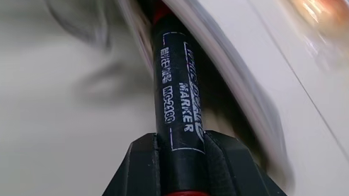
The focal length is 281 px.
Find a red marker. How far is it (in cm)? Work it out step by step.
Location: (179, 110)
Opposite edges: (155, 119), (201, 116)
Span in pixels = √((201 − 155)² + (119 − 116)²) = 46 px
Real span ≈ 1.7 cm
Depth = focal length × real span ÷ span in pixels = 281 × 1.7 ÷ 46 = 10.4 cm
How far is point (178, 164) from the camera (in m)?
0.09
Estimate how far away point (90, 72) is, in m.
0.18
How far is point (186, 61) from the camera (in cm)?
11.6
